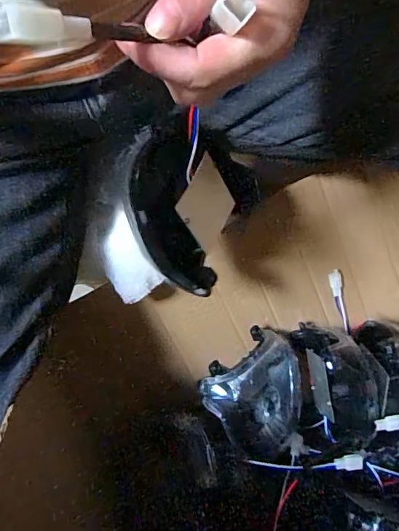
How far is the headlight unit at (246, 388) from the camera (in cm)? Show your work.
Edges: (253, 326), (253, 460)
Actual size ≈ 14.6 cm
Size in the image = 460 − 326 = 134 px
Focal length ≈ 420 px
Distance from the camera = focal length × actual size / size in the image = 420 × 14.6 / 134 = 45.8 cm
